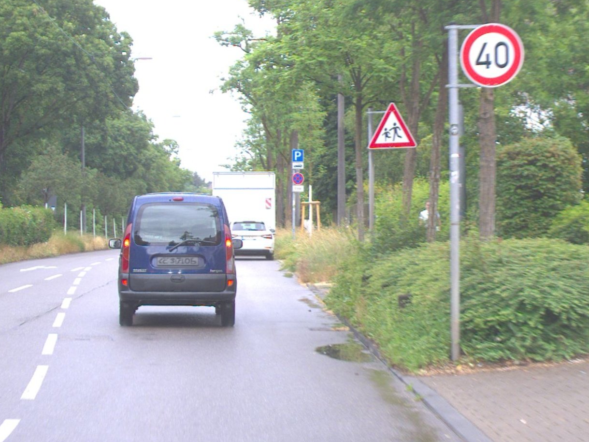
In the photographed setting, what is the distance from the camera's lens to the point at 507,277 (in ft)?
52.7

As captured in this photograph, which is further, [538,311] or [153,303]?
[153,303]

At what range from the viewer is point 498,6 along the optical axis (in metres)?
19.0

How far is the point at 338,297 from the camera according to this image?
28663 millimetres

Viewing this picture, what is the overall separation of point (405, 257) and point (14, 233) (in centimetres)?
3603

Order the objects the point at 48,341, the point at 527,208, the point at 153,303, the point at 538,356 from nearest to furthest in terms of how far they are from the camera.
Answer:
the point at 538,356, the point at 48,341, the point at 153,303, the point at 527,208

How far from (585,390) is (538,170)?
2107 cm

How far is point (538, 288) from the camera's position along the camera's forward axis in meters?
15.7

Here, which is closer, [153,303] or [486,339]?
[486,339]

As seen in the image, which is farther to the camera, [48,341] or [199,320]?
[199,320]

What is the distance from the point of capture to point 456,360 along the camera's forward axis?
51.3 feet

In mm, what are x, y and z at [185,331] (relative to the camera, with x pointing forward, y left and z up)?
(21438, 1413, -1413)

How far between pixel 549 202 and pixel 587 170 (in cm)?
103

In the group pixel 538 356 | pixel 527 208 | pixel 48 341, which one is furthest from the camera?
pixel 527 208

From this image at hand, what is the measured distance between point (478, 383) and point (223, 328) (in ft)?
25.5

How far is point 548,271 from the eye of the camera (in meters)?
15.9

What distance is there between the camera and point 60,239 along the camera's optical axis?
70.7 m

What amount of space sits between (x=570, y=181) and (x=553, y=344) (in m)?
19.1

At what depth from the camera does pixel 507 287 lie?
52.4ft

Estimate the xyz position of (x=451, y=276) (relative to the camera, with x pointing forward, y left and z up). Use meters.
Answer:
(17.75, -1.69, -0.59)

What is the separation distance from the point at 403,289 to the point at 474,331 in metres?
5.42

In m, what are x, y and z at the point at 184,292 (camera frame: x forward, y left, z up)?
(21.90, 1.46, -0.94)

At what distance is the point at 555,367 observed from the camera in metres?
15.1
